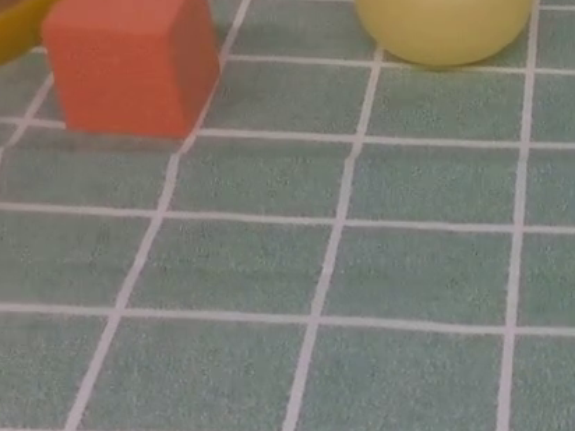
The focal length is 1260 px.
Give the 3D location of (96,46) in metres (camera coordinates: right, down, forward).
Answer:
(-0.050, -0.045, 0.366)

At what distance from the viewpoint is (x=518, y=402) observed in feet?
0.93

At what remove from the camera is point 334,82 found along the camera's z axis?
0.40m

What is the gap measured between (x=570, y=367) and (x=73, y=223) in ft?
0.46

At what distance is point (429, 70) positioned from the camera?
0.40 metres

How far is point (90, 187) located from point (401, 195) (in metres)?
0.09

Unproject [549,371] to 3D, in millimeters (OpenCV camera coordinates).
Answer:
(61, 36, 291)

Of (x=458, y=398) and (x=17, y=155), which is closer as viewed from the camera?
(x=458, y=398)

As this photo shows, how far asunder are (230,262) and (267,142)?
54 millimetres

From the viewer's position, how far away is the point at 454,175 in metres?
0.35

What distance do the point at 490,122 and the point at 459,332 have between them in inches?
3.55

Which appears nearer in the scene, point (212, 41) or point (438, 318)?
point (438, 318)

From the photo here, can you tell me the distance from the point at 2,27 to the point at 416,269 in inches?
6.44

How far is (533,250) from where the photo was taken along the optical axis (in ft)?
1.07

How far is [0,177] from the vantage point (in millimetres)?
374

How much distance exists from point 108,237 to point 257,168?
47 millimetres

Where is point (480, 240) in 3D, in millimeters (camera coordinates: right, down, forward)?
(50, 6, 331)

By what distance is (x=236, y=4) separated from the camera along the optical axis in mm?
441

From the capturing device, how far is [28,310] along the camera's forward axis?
32.8 cm

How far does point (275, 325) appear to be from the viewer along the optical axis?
31.4cm
